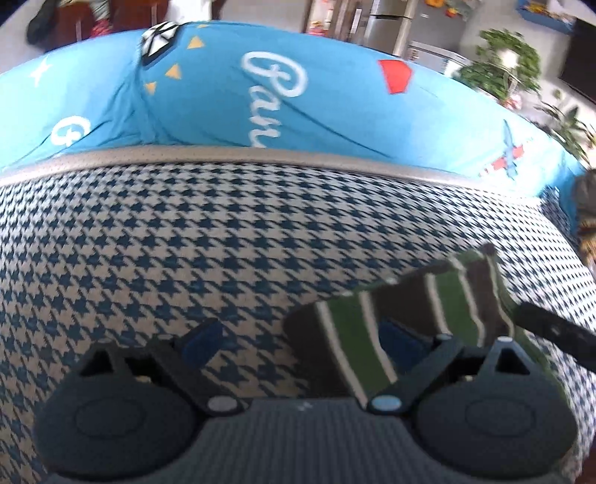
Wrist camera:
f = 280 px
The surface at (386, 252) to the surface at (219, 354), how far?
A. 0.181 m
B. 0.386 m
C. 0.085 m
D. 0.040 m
A
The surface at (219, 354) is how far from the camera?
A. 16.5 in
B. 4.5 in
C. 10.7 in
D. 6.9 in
D
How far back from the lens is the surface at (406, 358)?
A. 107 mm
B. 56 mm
A
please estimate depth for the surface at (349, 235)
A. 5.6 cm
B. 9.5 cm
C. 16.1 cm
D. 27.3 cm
D
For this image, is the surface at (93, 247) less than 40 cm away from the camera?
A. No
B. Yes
B
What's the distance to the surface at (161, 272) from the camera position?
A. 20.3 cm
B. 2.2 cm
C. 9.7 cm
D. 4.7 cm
A
